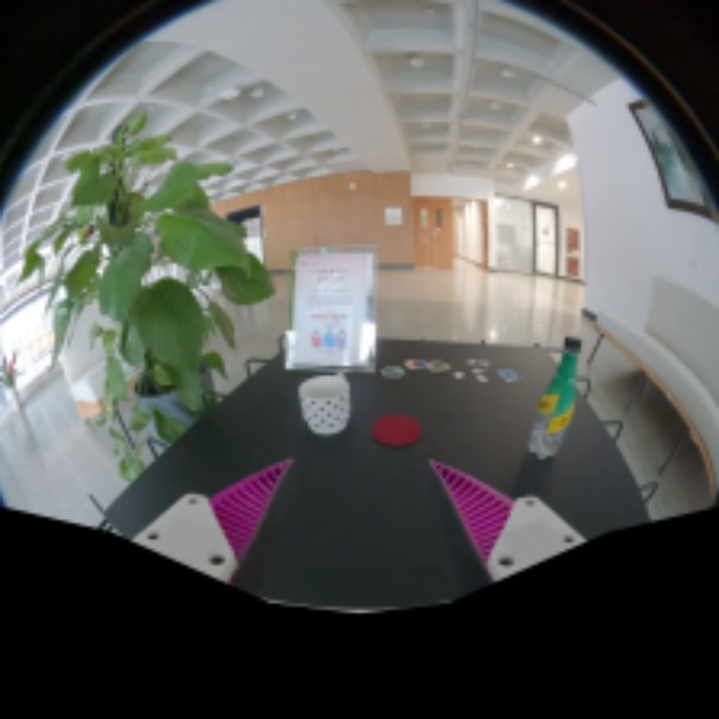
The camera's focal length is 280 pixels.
Report the point-to-point distance between the white sign board at [332, 309] and pixel [399, 219]. Give it in centimetres. Don't use digits.
Six hundred eighty-two centimetres.
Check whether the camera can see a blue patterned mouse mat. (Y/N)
N.
Which has the larger distance to the camera, pixel [393, 251] or the red round coaster?
Pixel [393, 251].
Work out how far the yellow label is from the camera's viewpoint. Give it in centimetres. Don't use digits.
Thirty-five centimetres.
Check whether the camera can see a dark table. (Y/N)
Y.
When you look at this photo, can you tell me which of the two, pixel [277, 187] or pixel [431, 367], is positioned farther away from the camera that took it?
Pixel [277, 187].
Is the camera closer to pixel [235, 479] than to pixel [534, 187]? (Y/N)
Y.
